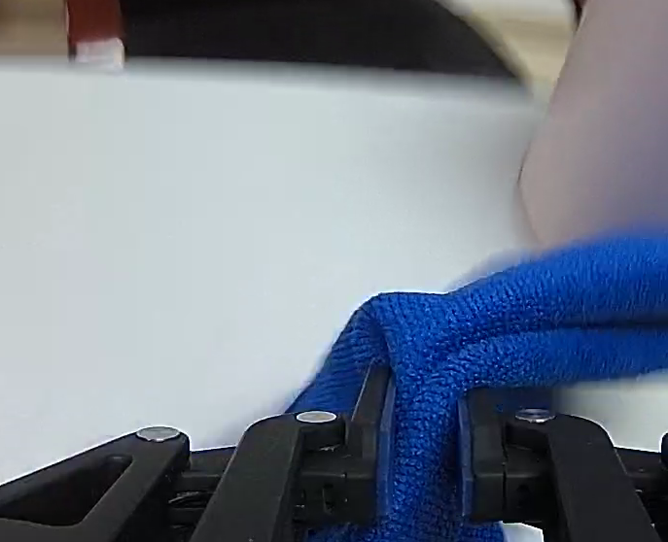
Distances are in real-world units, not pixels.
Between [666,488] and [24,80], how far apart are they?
1.223 feet

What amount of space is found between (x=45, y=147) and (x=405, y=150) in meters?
0.181

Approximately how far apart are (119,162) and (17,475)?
15.7 centimetres

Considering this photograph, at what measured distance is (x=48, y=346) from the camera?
0.904 feet

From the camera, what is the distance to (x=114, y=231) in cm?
31.3

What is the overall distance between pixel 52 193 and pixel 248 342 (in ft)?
0.395

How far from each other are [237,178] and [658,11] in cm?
20.1

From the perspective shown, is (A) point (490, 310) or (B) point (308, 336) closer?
(A) point (490, 310)

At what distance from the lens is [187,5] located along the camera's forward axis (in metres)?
0.899

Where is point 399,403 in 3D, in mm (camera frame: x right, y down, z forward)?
(11, 22, 122)

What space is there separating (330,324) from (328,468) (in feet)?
0.645

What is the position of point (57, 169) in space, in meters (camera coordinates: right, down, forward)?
(-0.132, -0.046, 0.330)

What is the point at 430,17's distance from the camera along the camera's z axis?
37.51 inches

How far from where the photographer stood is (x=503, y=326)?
0.136m

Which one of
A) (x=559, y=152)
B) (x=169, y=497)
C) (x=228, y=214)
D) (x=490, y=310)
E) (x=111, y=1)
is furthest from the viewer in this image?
(x=111, y=1)

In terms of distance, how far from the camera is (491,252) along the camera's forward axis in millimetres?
328

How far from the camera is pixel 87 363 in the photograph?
274 millimetres

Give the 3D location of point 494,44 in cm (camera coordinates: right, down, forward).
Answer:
(21.1, -30.2, 92.9)

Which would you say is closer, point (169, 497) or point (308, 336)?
point (169, 497)

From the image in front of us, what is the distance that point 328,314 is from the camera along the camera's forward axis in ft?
0.980

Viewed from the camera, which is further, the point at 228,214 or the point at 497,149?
the point at 497,149

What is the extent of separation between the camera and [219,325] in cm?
29.1

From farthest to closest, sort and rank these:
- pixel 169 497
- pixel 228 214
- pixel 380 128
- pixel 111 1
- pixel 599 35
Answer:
pixel 111 1 > pixel 380 128 > pixel 228 214 > pixel 599 35 > pixel 169 497
